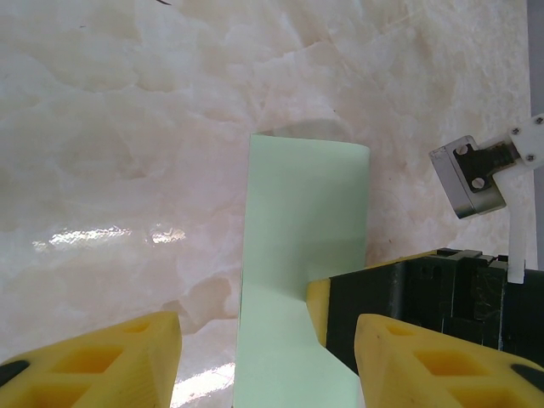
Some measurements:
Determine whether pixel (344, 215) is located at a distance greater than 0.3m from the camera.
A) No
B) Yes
A
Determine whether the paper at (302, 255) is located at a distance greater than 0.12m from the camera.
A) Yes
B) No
A
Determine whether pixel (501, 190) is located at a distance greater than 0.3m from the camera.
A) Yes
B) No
B
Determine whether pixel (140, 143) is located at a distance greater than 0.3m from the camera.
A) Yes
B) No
B
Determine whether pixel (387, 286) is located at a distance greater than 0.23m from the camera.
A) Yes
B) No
B
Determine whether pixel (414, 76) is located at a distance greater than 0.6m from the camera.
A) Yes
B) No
B
